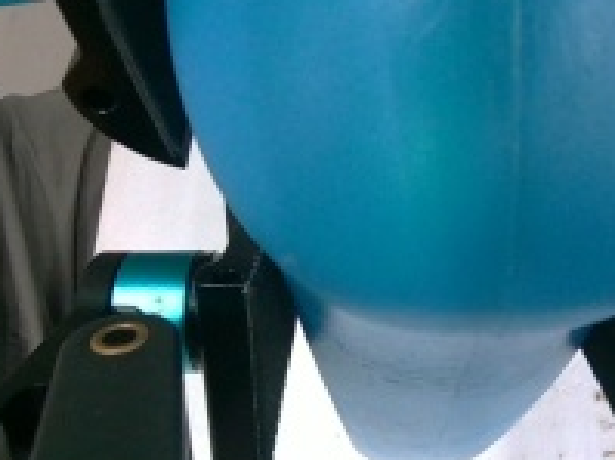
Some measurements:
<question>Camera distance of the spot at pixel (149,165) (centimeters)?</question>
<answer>34.0 cm.</answer>
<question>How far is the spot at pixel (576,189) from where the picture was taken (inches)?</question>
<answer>1.7 in.</answer>
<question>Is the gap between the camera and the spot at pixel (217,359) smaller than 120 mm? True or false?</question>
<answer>True.</answer>
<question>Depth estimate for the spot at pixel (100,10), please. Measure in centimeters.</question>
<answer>6.4 cm.</answer>
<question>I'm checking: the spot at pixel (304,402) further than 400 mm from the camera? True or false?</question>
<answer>False.</answer>
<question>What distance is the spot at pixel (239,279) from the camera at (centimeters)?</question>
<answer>7.6 cm.</answer>
